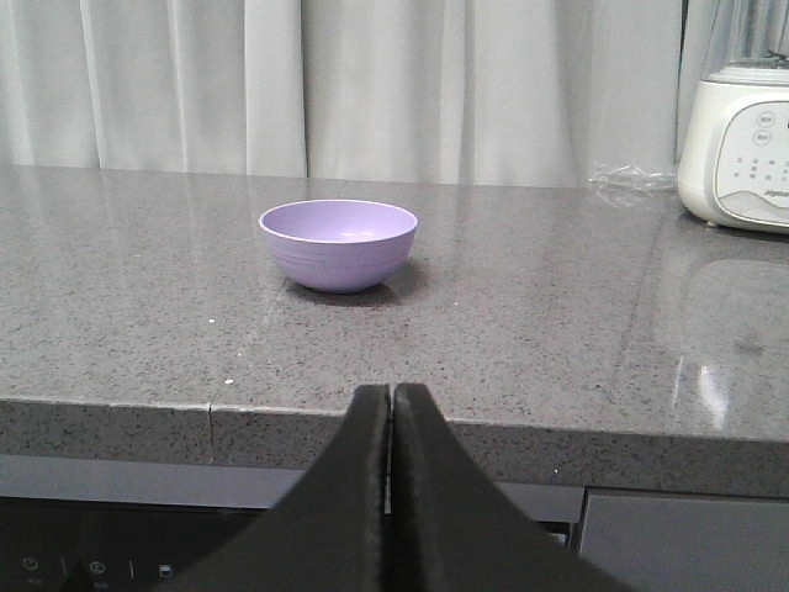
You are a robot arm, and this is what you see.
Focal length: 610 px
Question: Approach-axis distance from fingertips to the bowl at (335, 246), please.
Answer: ~334mm

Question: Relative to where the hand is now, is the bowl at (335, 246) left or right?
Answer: Left

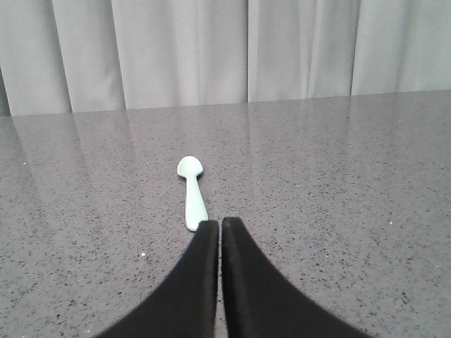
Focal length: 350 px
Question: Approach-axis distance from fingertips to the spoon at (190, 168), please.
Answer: ~299mm

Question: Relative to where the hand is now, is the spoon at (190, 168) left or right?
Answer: Left

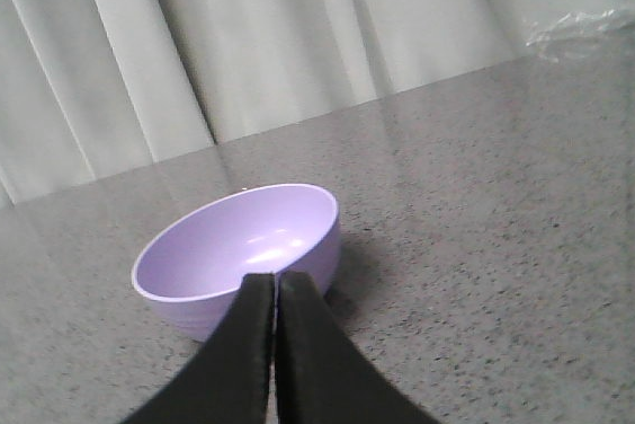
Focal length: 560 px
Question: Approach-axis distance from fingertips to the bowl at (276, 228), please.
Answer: ~252mm

